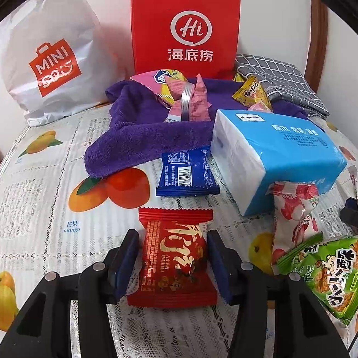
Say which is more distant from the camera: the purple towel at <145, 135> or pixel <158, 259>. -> The purple towel at <145, 135>.
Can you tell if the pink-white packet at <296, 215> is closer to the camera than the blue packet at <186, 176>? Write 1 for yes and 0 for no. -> 1
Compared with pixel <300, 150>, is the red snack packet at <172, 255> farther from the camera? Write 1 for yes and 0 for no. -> 0
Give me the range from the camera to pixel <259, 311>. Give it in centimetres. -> About 4.4 centimetres.
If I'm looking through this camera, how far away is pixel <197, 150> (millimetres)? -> About 168 millimetres.
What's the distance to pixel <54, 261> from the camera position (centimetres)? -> About 9.6 centimetres.
